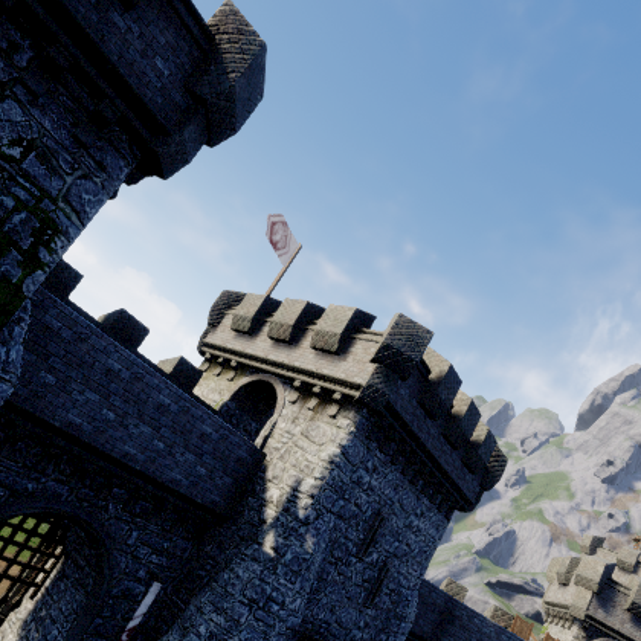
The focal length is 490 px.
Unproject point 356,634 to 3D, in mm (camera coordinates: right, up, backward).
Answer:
(1391, -12194, -17550)

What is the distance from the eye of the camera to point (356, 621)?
1743 cm

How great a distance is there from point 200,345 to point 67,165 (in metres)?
14.4

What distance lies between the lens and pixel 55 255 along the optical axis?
893cm

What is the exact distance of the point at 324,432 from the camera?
53.4 feet

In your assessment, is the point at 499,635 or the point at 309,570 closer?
the point at 309,570

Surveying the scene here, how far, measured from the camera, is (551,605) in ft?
103

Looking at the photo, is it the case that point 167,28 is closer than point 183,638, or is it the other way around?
point 167,28

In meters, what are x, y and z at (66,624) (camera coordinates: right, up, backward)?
(-7.74, -9.26, -13.31)

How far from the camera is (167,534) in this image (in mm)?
14802

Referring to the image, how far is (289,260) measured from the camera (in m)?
25.0

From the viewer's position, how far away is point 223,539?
50.9 ft

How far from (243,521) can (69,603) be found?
592 centimetres

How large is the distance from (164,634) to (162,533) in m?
3.30

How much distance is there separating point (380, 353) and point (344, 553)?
23.4 ft

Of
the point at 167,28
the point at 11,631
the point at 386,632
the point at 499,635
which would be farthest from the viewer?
the point at 499,635

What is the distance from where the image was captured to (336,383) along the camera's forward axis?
16873mm

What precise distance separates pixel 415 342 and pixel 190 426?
7745 mm

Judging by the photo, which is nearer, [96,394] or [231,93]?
[231,93]

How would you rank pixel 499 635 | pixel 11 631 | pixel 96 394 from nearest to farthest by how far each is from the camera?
pixel 96 394 → pixel 11 631 → pixel 499 635

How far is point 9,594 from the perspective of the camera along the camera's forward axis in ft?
49.7

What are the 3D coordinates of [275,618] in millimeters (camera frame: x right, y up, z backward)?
(-1338, -8877, -13361)

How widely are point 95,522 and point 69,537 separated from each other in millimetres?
3558
